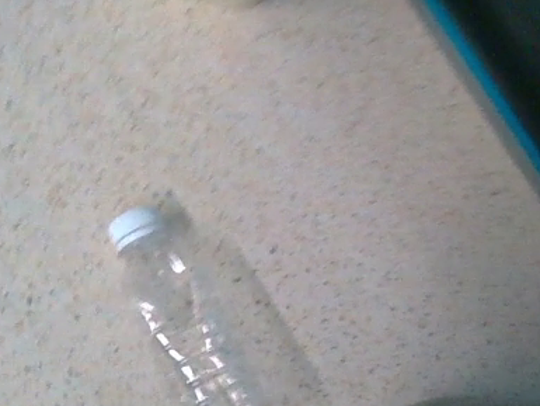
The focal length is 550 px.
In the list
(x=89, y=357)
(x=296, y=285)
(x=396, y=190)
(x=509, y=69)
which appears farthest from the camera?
(x=509, y=69)

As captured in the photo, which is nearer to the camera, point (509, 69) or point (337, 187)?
point (337, 187)

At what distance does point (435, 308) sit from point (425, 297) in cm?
1.1

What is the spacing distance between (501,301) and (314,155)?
0.609 feet

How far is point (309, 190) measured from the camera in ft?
1.295

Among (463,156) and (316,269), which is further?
(463,156)

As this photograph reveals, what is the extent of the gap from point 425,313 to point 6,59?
328 millimetres

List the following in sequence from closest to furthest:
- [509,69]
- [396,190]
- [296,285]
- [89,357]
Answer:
[89,357] → [296,285] → [396,190] → [509,69]

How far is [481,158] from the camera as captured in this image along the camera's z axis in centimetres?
43.8

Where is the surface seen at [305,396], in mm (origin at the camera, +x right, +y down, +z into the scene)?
(23, 130, 359)

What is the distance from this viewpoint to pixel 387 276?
0.394 m

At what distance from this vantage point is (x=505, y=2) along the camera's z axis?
423 mm

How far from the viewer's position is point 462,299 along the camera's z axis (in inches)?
15.86

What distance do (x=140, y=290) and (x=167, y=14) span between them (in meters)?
0.192

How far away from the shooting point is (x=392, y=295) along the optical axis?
1.281 feet

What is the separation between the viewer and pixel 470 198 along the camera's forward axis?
426 mm

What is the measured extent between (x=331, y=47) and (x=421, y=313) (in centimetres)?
21.3

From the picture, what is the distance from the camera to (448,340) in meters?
0.392

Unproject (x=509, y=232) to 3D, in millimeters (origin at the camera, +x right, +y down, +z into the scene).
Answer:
(194, 23, 428)

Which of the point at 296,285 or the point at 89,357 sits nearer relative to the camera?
the point at 89,357

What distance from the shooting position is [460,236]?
415mm

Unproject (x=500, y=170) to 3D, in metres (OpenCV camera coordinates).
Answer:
(0.190, -0.027, 0.439)

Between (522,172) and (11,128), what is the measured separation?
14.95 inches
